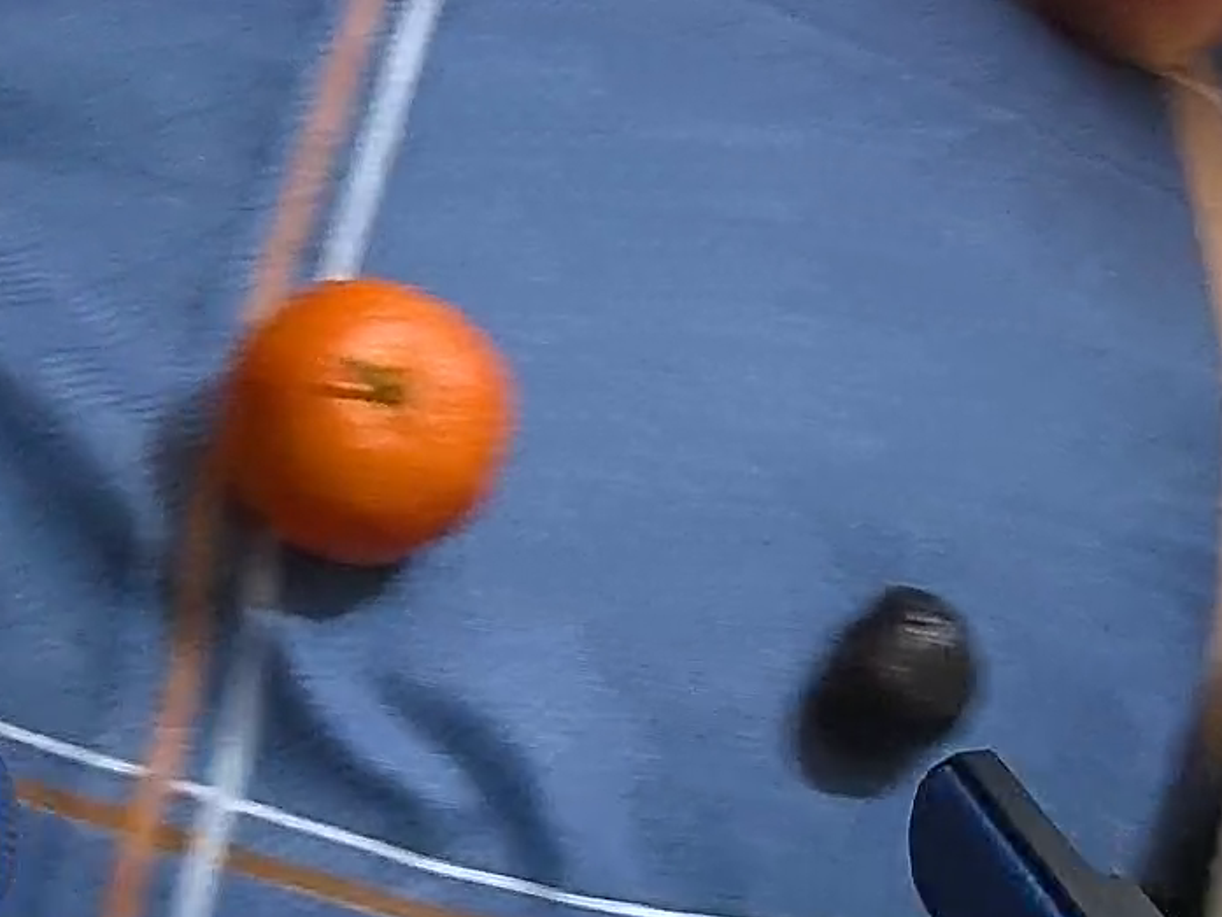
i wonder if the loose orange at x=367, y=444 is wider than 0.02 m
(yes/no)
yes

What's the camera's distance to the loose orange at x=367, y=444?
approximately 5.4 in

